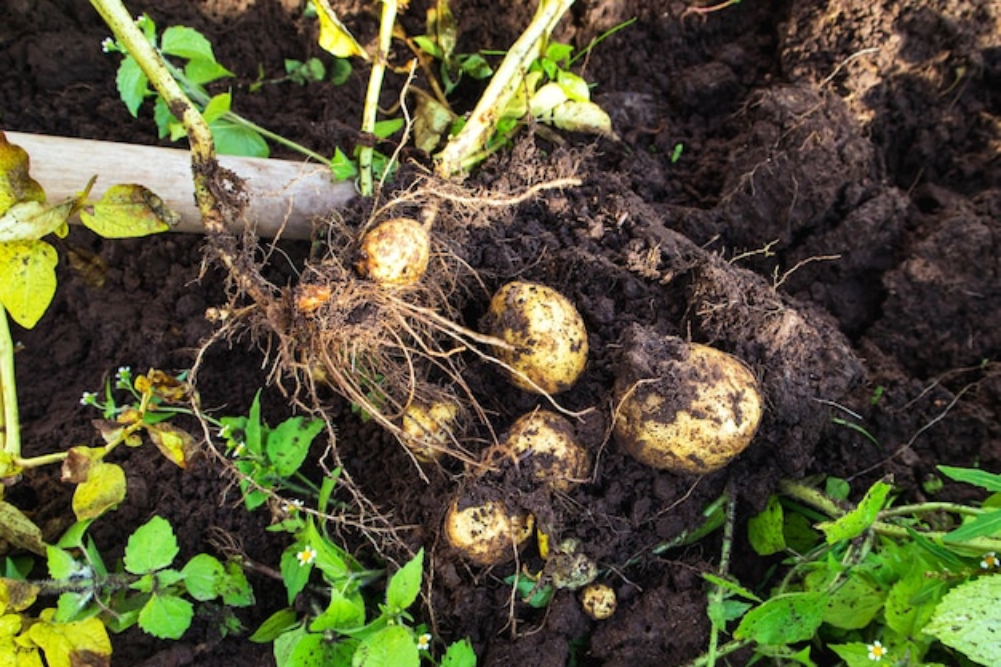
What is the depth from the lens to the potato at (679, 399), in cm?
44.0
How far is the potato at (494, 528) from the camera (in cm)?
43.8
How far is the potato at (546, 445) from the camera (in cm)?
44.7
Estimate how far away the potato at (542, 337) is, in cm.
45.3
